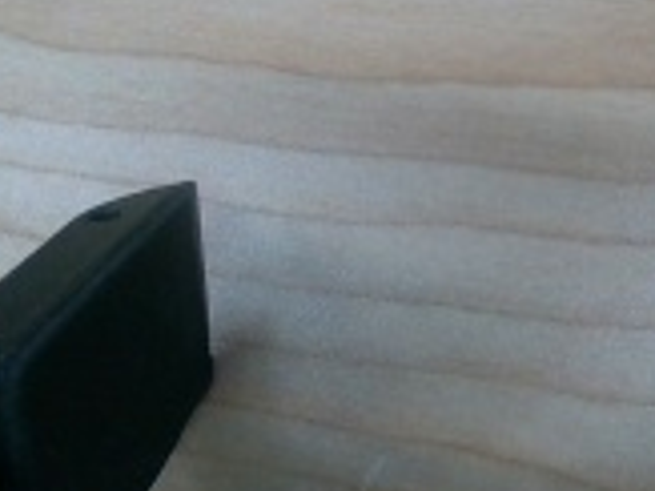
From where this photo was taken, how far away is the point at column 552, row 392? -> Its depth is about 10.3 centimeters.
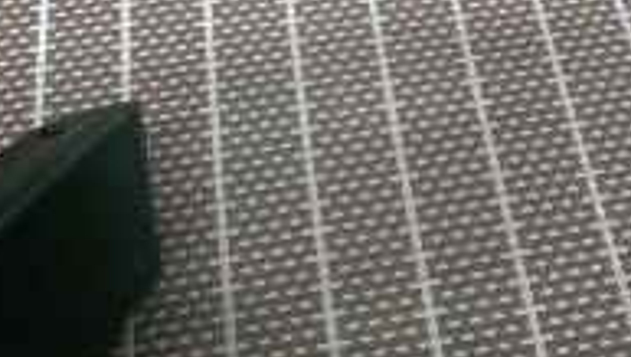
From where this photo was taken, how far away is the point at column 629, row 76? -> Its depth is about 9.9 centimeters.
